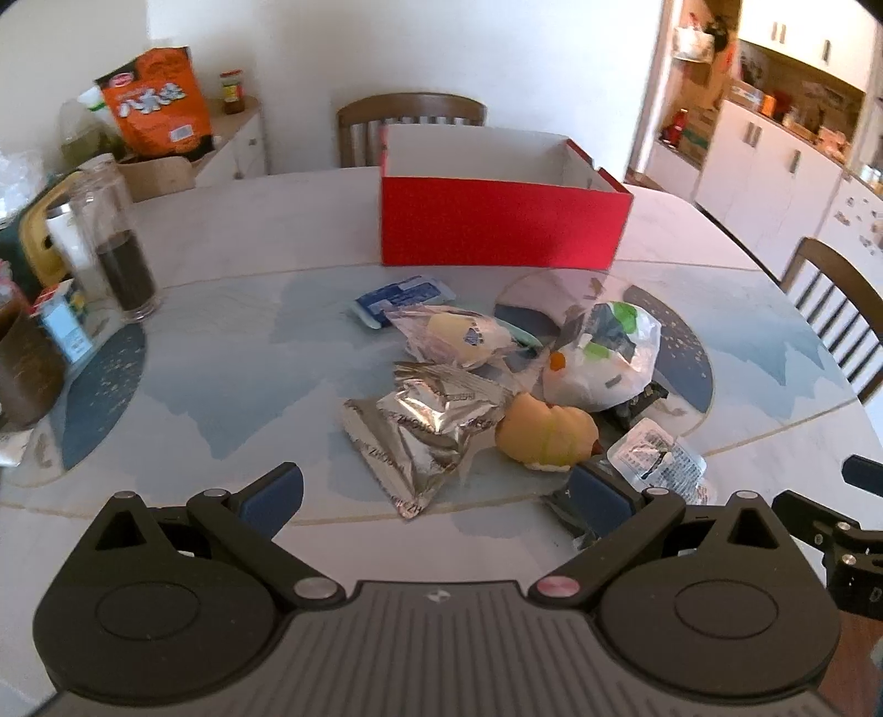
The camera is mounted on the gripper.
Imagine the robot picked up the wrapped bun and placed it at the orange snack bag at (155, 105). Would it have moved the object closer to the camera or farther from the camera?
(A) farther (B) closer
(A) farther

Does sliding the open red box at (503, 226) across to the white plastic bag at (607, 353) bring it closer to the camera or take it farther from the camera?
(A) farther (B) closer
(B) closer

To bring the white plastic bag at (607, 353) to the blue packet, should the robot move it toward the left or the right side of the image?
(A) left (B) right
(A) left

The yellow plush toy is staying where it is; to get the orange snack bag at (155, 105) there, must it go farther from the camera or closer to it?
(A) closer (B) farther
(A) closer

What camera-frame translation would place the blue packet at (403, 295) exactly where the wrapped bun at (453, 337) is (left/right, up/down, forward/back)?
(A) left by 0.044 m / down by 0.046 m / back by 0.082 m (B) right by 0.044 m / up by 0.046 m / back by 0.082 m (C) left by 0.044 m / up by 0.046 m / back by 0.082 m (D) right by 0.044 m / down by 0.046 m / back by 0.082 m
(D) right by 0.044 m / down by 0.046 m / back by 0.082 m

In the image, to move the blue packet to the orange snack bag at (155, 105), is the direction down or up?
(A) down (B) up
(B) up

To bring the wrapped bun over to the open red box at (503, 226), does the robot need to move it down or up in the image?
(A) up (B) down
(A) up

